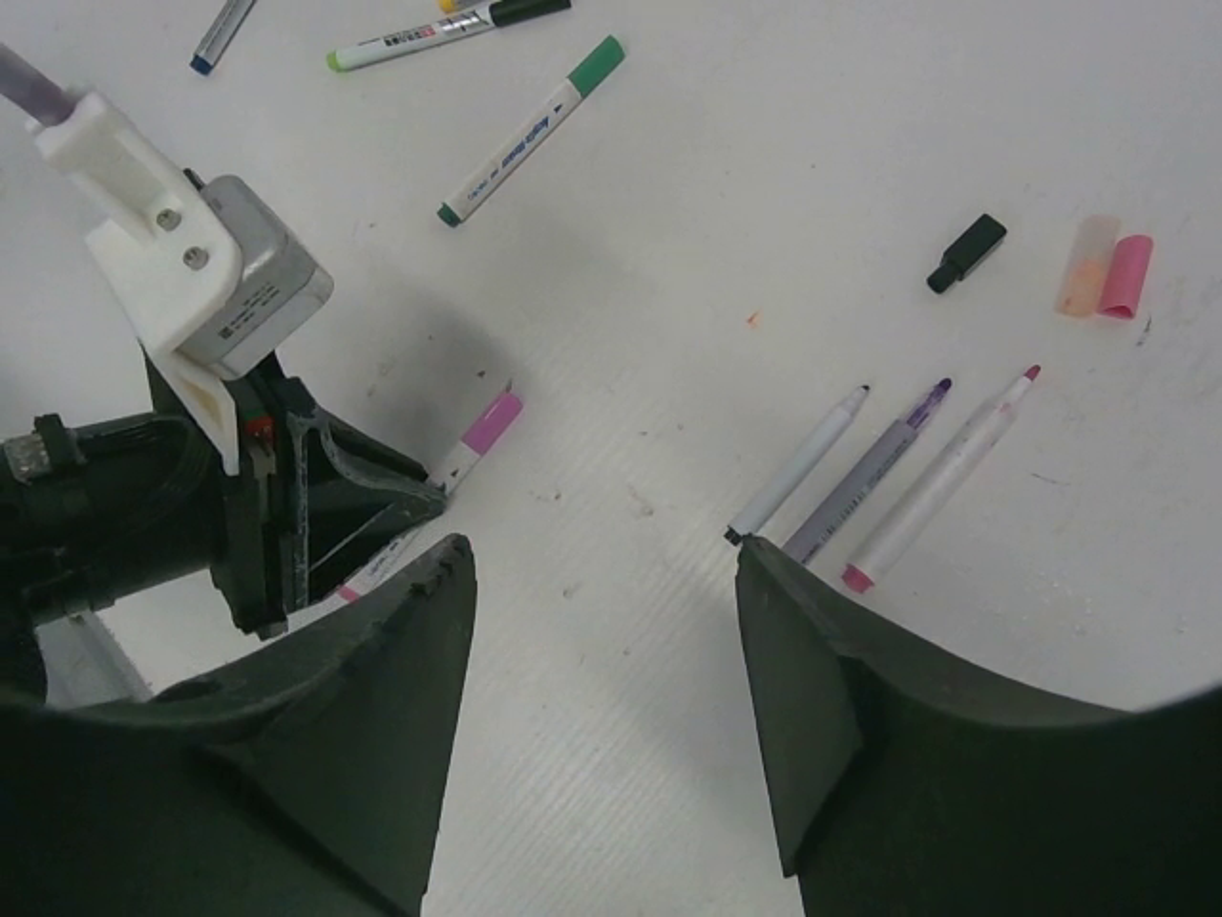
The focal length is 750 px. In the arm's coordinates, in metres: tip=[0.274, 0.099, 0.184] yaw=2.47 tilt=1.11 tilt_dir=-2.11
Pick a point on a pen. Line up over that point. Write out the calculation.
Pen: at (837, 421)
Where the gripper would land: (718, 587)
Gap right in the picture ~ 0.051 m
Gap up in the picture ~ 0.067 m
Picture right, in the arm's axes = (cos(yaw), sin(yaw)) = (cos(2.47), sin(2.47)) = (-0.783, 0.622)
Picture up, in the arm's axes = (-sin(yaw), cos(yaw)) = (-0.622, -0.783)
Move = gap right * picture right + gap up * picture up = 0.051 * (-0.783, 0.622) + 0.067 * (-0.622, -0.783) = (-0.082, -0.021) m
New position = tip + move = (0.274, 0.099) + (-0.082, -0.021) = (0.192, 0.078) m
Distance to move = sqrt((-0.082)**2 + (-0.021)**2) = 0.085 m
Lined up before the move (within 0.02 m)? 0.085 >= 0.02, so no
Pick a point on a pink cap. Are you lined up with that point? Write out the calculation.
Pink cap: at (1131, 262)
Where the gripper would land: (718, 587)
Gap right in the picture ~ 0.163 m
Gap up in the picture ~ 0.119 m
Picture right, in the arm's axes = (cos(yaw), sin(yaw)) = (cos(2.47), sin(2.47)) = (-0.783, 0.622)
Picture up, in the arm's axes = (-sin(yaw), cos(yaw)) = (-0.622, -0.783)
Move = gap right * picture right + gap up * picture up = 0.163 * (-0.783, 0.622) + 0.119 * (-0.622, -0.783) = (-0.202, 0.008) m
New position = tip + move = (0.274, 0.099) + (-0.202, 0.008) = (0.072, 0.107) m
Distance to move = sqrt((-0.202)**2 + 0.008**2) = 0.202 m
Lined up (within 0.02 m)? 0.202 >= 0.02, so no
